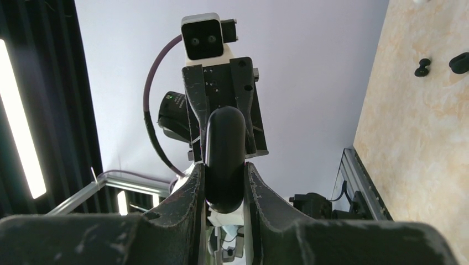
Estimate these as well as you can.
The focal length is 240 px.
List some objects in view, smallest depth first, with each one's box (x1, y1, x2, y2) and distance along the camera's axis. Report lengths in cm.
1. small black plastic part: [221, 19, 237, 43]; 26.3 cm
2. black oval object: [419, 58, 431, 66]; 34.7 cm
3. small black plastic part: [414, 58, 431, 77]; 34.8 cm
4. black oval object: [414, 67, 429, 77]; 34.9 cm
5. white object: [0, 40, 46, 199]; 162.1 cm

